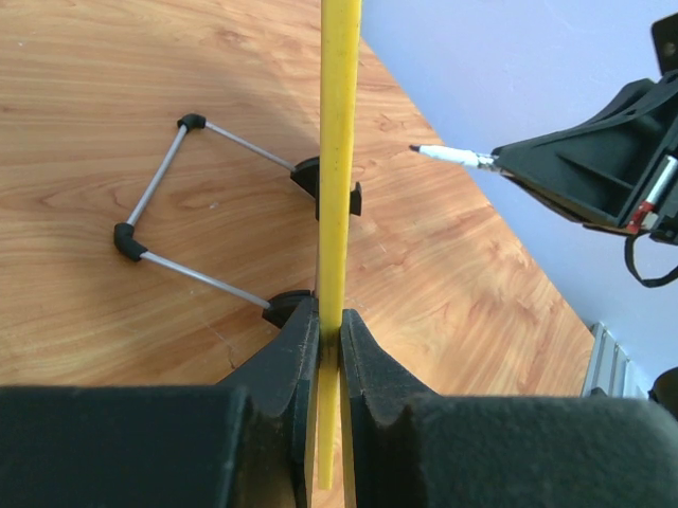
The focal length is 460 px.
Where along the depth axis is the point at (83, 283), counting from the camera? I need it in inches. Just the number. 9.3
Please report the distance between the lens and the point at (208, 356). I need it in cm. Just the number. 26.0
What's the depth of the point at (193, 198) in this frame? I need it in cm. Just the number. 32.2
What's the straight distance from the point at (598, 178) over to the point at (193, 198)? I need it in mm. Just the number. 263
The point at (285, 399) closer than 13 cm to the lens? yes
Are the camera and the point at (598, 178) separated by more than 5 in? yes
